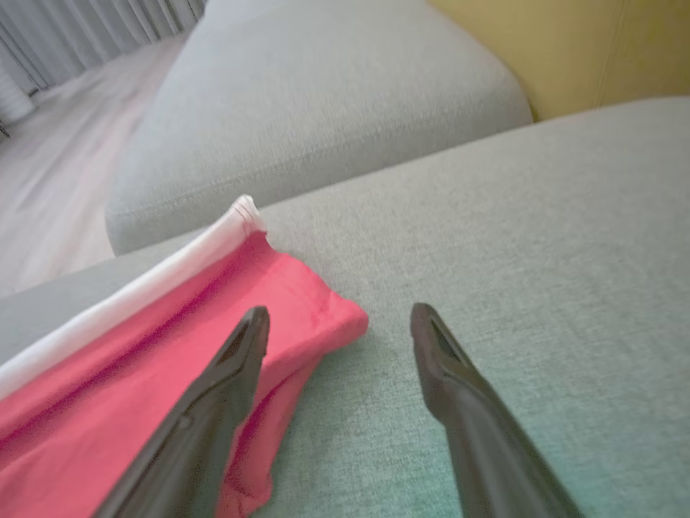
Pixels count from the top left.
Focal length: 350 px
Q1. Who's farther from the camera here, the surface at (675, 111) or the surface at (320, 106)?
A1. the surface at (320, 106)

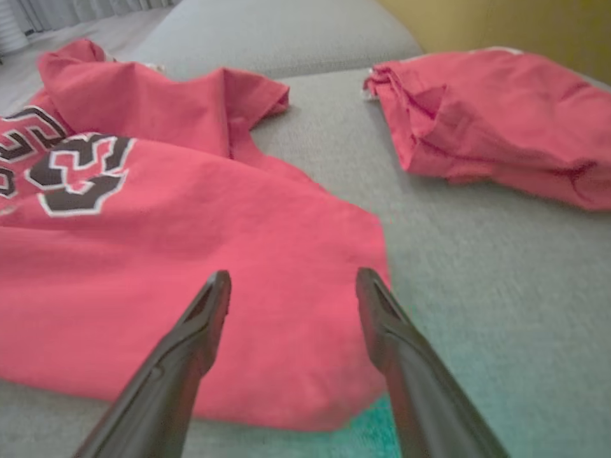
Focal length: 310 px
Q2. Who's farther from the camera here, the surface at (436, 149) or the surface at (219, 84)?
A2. the surface at (219, 84)

